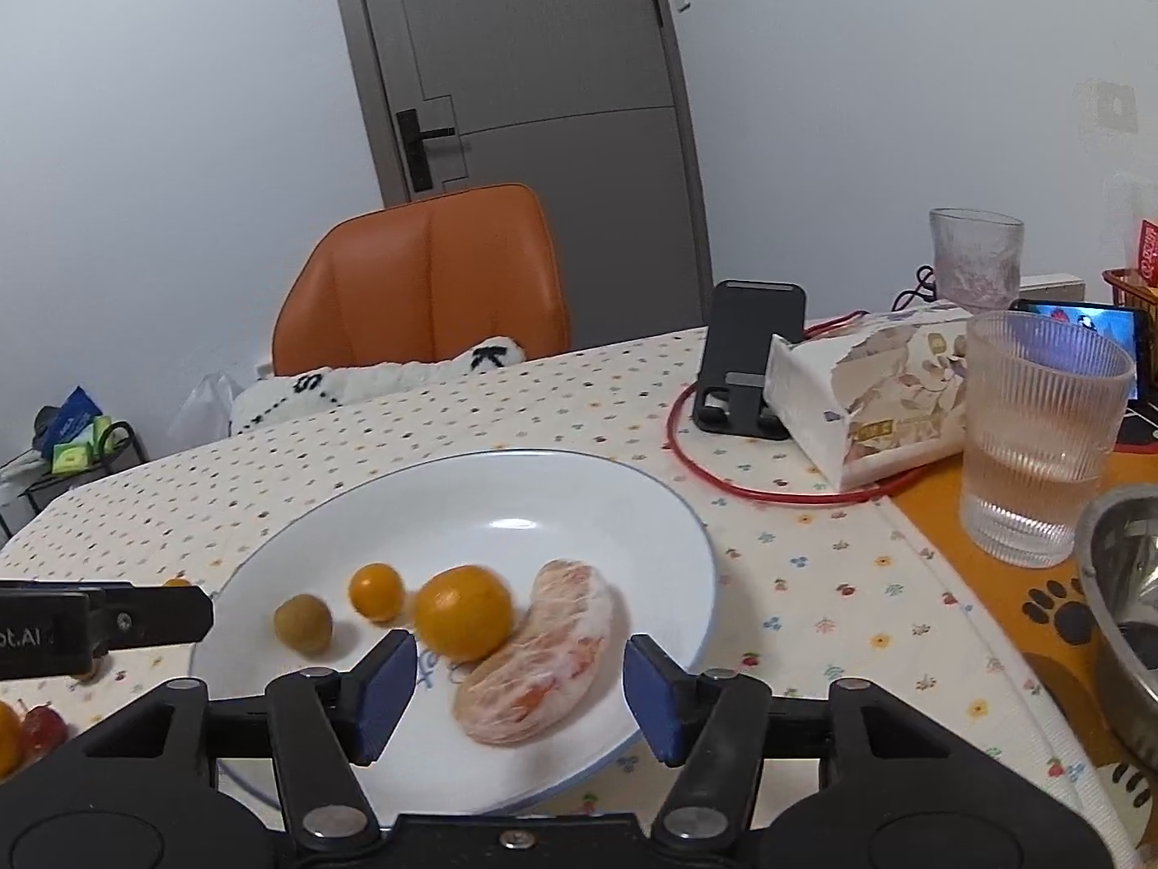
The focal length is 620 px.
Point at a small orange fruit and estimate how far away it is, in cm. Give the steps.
Pixel: (464, 606)
Edge pixels: (414, 613), (512, 613)
Span in the image = 512 − 414 = 98 px
Physical span ≈ 3.6 cm
Depth = focal length × physical span ÷ span in the image = 620 × 3.6 ÷ 98 = 22.8 cm
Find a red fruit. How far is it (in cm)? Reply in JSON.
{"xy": [44, 729], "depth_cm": 21.5}
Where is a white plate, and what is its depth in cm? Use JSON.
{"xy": [510, 513], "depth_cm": 29.5}
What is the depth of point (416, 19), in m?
1.265
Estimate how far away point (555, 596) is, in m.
0.234
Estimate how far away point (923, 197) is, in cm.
70.7
